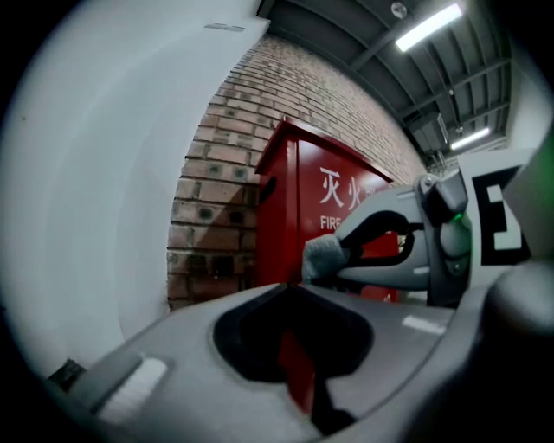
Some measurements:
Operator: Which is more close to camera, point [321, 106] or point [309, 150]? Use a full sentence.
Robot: Point [321, 106] and point [309, 150] differ in depth, and the closer of them is point [309, 150].
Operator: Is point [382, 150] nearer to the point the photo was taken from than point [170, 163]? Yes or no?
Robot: no
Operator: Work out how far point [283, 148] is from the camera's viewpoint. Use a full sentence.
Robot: Seen from the camera, point [283, 148] lies at a depth of 18.9 cm.
